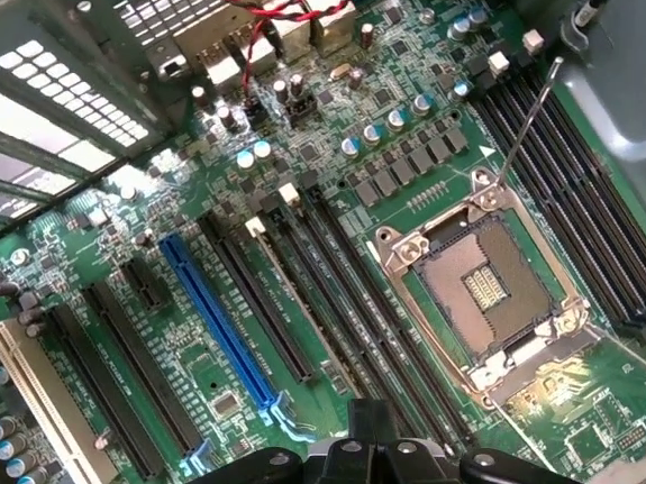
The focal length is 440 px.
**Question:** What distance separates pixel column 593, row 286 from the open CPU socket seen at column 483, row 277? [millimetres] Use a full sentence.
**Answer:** A straight line from pixel column 593, row 286 to the open CPU socket seen at column 483, row 277 would be 53 millimetres long.

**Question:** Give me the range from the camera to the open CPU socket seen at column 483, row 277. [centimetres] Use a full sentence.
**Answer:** From the viewpoint of this photo, the open CPU socket seen at column 483, row 277 is 21.5 centimetres away.

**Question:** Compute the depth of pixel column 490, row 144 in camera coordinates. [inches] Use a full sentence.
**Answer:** The estimated depth of pixel column 490, row 144 from the camera is 8.6 inches.

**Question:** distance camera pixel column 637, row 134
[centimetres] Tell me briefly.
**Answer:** The depth of pixel column 637, row 134 is 20.2 centimetres.

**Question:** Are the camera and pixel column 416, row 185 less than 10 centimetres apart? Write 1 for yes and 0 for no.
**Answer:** 0

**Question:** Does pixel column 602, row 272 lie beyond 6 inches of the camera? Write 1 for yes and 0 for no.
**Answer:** 1

